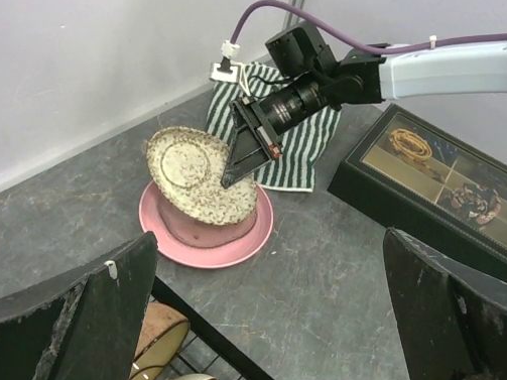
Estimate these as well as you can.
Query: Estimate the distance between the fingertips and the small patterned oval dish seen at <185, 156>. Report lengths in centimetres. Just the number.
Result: 43.3
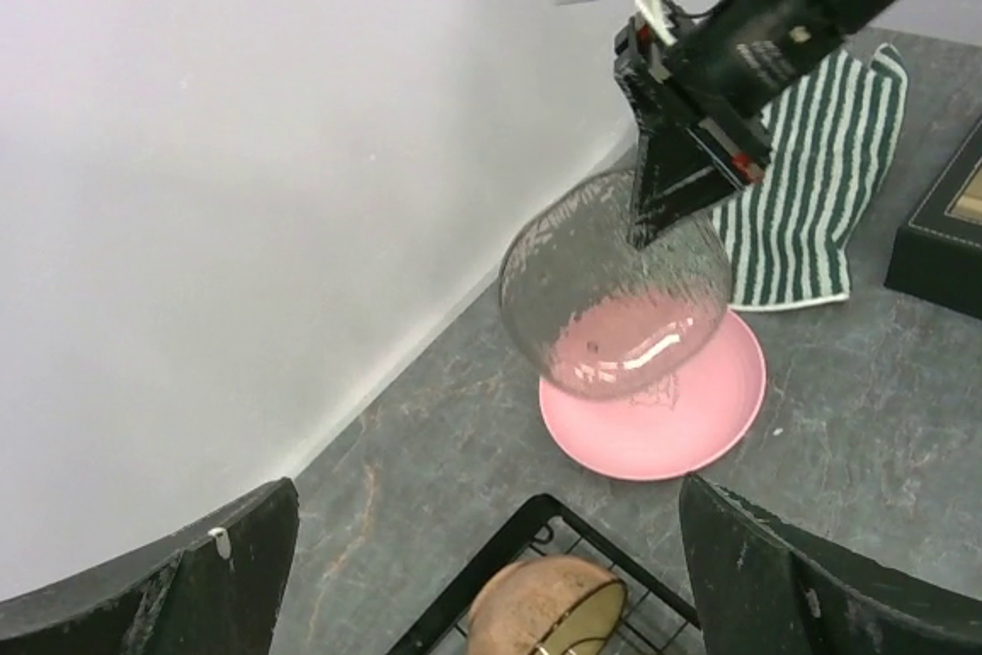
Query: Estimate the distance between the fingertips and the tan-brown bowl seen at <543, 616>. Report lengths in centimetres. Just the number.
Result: 28.0
